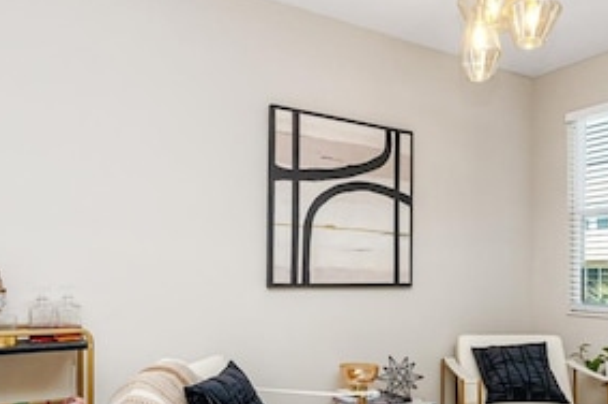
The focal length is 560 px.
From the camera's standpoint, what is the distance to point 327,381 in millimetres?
3210

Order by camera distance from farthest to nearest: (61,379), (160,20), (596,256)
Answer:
1. (596,256)
2. (160,20)
3. (61,379)

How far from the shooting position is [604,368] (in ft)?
10.2

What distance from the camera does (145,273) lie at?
2.74m

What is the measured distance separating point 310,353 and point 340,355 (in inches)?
8.3

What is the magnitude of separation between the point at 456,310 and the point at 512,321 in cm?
59

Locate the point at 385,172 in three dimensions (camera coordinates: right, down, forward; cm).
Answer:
(52, -15, 356)

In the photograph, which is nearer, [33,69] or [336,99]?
[33,69]

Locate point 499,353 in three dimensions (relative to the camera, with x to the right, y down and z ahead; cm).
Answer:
(124, 96, 336)

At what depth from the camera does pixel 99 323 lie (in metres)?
2.58

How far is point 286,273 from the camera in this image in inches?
124

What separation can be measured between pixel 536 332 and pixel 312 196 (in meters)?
2.18

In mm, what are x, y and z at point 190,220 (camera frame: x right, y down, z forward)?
(-567, 115, 2906)

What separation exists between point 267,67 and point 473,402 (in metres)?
2.26

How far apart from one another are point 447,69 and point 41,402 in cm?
318

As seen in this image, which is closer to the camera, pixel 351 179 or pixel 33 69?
pixel 33 69

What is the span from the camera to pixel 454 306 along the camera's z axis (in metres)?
3.78

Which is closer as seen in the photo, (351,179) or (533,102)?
(351,179)

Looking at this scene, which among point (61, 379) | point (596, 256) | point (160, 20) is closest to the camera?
point (61, 379)

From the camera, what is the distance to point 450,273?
3.79 metres

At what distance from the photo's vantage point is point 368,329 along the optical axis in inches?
134

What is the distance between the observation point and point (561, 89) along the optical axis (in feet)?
13.9

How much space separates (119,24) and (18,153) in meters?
0.79
